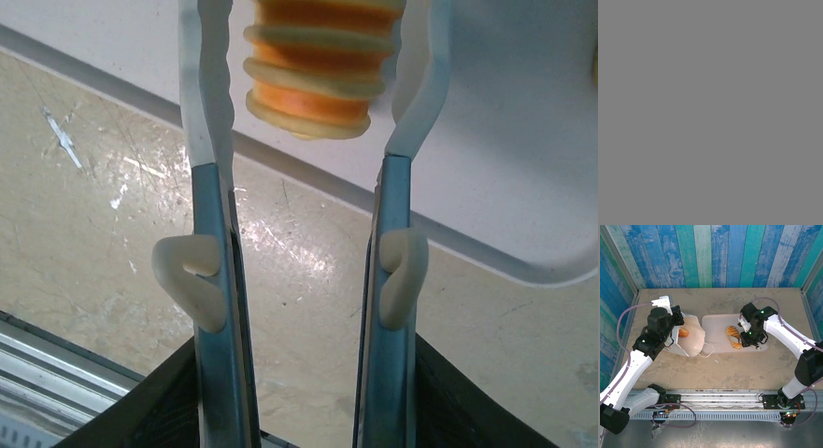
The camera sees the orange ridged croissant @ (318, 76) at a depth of 12cm.
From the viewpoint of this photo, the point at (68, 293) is 25cm away.
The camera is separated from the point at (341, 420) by 27cm.
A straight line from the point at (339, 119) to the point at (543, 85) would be 11cm long.
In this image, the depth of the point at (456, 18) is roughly 17cm.
